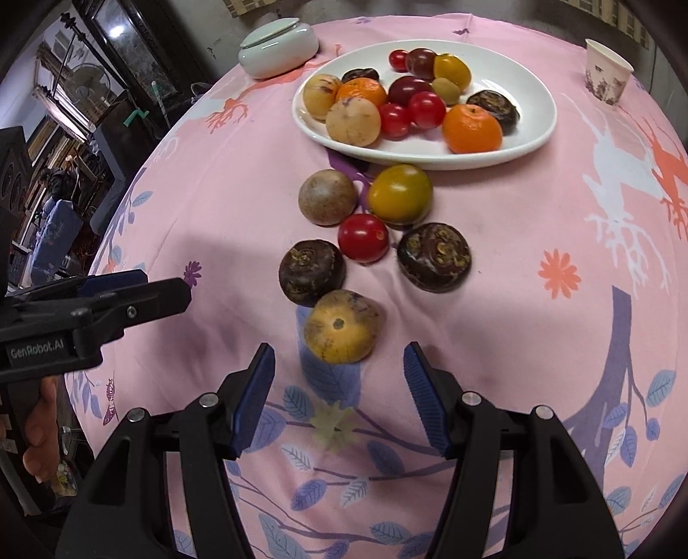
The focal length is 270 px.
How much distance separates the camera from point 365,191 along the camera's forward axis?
179 millimetres

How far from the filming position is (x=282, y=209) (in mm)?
208

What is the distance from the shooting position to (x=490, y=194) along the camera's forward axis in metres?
0.158

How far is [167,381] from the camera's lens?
0.593 ft

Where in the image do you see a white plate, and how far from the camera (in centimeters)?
[529,128], 15.4 centimeters

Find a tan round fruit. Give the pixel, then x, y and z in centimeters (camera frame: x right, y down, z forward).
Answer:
(327, 197), at (-0.8, -5.5, 16.6)

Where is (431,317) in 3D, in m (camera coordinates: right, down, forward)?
(0.052, 0.020, 0.144)

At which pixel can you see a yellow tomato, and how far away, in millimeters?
(399, 195), 143 millimeters

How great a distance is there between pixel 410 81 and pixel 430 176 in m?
0.088

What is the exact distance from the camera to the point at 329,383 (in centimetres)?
14.9

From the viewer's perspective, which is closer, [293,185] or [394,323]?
[394,323]

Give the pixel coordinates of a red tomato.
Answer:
[363, 238]

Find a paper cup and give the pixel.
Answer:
(606,71)

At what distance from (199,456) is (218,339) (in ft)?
0.468

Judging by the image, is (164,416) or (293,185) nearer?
(164,416)

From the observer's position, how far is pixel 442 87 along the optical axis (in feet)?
0.576

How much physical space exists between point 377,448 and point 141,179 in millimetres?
467

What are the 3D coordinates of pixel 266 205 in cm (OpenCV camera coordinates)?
(-6.4, -6.5, 21.5)

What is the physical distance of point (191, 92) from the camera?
2.997 ft

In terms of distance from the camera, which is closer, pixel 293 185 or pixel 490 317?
pixel 490 317

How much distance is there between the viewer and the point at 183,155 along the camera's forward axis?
0.979ft

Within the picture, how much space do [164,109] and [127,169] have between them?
53.7cm

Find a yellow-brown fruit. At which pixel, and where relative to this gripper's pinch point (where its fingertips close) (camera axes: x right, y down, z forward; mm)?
[341,326], offset (-1, -14, 2)
